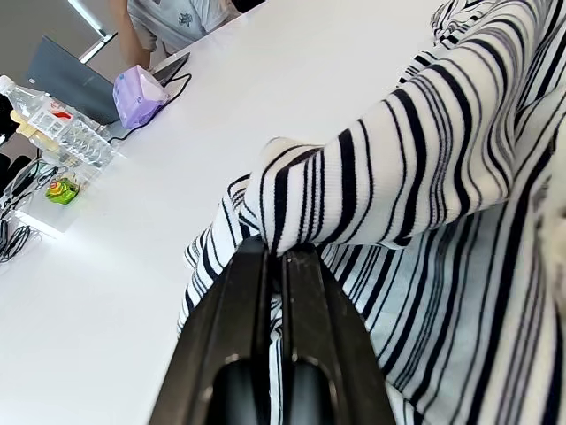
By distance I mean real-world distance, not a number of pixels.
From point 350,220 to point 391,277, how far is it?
68 millimetres

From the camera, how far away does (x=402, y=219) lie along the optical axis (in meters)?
0.086

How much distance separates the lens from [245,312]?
0.197 ft

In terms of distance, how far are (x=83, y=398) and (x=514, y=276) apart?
298 millimetres

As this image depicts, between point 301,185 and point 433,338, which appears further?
point 433,338

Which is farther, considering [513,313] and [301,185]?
[513,313]

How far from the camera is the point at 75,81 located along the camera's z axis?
686 millimetres

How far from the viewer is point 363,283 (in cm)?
13.7

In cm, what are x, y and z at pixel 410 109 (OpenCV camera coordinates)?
(3.9, -3.7, 8.3)

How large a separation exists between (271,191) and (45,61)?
91.1cm

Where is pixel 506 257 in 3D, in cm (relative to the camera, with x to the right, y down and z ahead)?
(9.3, 1.2, 11.2)

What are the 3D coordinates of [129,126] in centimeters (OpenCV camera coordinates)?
(-36.6, -24.0, 63.2)

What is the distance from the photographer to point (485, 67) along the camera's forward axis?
9.2 centimetres

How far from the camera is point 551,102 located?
0.142m

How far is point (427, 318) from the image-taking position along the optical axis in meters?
0.117

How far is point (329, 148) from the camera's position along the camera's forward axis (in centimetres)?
7.8

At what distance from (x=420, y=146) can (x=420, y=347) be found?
84 mm

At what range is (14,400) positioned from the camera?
0.859 feet

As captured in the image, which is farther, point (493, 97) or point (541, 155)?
point (541, 155)
